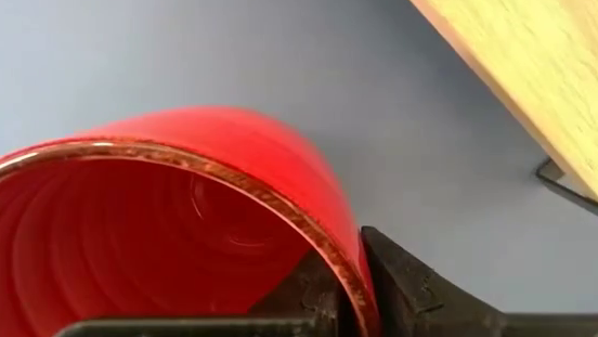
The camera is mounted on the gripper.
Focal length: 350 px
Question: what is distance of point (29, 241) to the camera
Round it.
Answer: about 10 centimetres

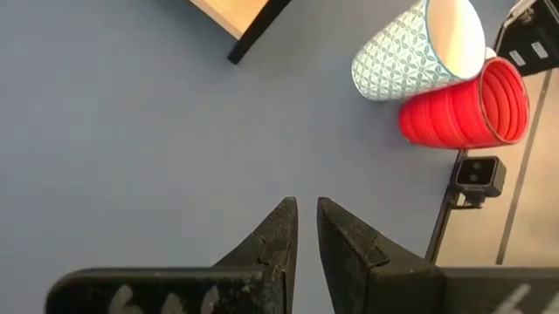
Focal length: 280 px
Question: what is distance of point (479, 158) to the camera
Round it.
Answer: about 36 centimetres

